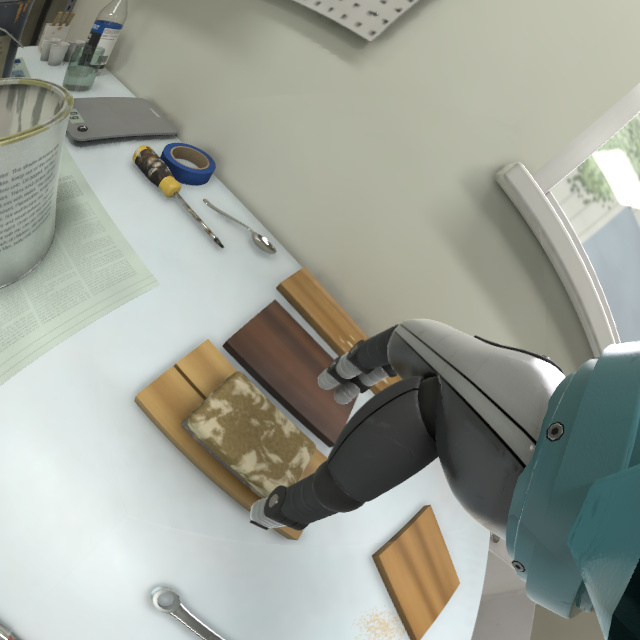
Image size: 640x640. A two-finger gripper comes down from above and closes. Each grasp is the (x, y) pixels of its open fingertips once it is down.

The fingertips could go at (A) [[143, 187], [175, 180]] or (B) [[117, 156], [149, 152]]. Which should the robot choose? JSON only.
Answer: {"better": "A", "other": "misses"}

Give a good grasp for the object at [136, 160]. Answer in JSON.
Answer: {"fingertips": [[163, 202], [186, 195]]}

